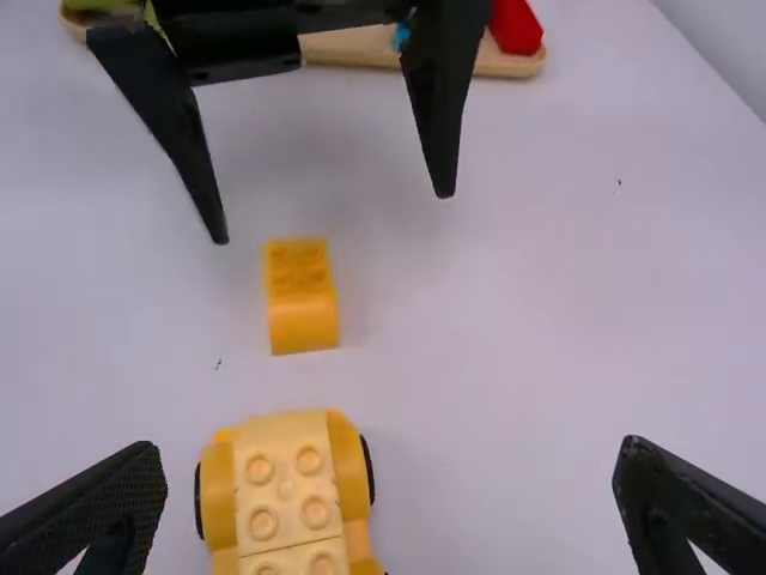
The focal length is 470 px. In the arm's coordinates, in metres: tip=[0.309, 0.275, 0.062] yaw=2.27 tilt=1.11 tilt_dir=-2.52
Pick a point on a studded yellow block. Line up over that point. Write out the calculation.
Studded yellow block: pixel (302, 300)
Going straight down, the gripper lands at: (352, 538)
Offset right in the image: about -0.027 m
Offset up in the image: about 0.096 m
Image right, in the arm's axes = (cos(yaw), sin(yaw)) = (cos(2.27), sin(2.27)) = (-0.644, 0.765)
Image up, in the arm's axes = (-sin(yaw), cos(yaw)) = (-0.765, -0.644)
Move = offset right * image right + offset up * image up = -0.027 * (-0.644, 0.765) + 0.096 * (-0.765, -0.644) = (-0.056, -0.082) m
Target = tip + move = (0.309, 0.275) + (-0.056, -0.082) = (0.253, 0.193) m
Length of the move = sqrt((-0.056)^2 + (-0.082)^2) = 0.099 m
Already lined up (within 0.02 m)? 0.099 >= 0.02, so no
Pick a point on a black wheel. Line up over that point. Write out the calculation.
Black wheel: pixel (368, 460)
Going straight down, the gripper lands at: (352, 538)
Offset right in the image: about 0.004 m
Offset up in the image: about 0.027 m
Image right, in the arm's axes = (cos(yaw), sin(yaw)) = (cos(2.27), sin(2.27)) = (-0.644, 0.765)
Image up, in the arm's axes = (-sin(yaw), cos(yaw)) = (-0.765, -0.644)
Move = offset right * image right + offset up * image up = 0.004 * (-0.644, 0.765) + 0.027 * (-0.765, -0.644) = (-0.023, -0.014) m
Target = tip + move = (0.309, 0.275) + (-0.023, -0.014) = (0.286, 0.261) m
Length of the move = sqrt((-0.023)^2 + (-0.014)^2) = 0.027 m
Already lined up (within 0.02 m)? 0.027 >= 0.02, so no
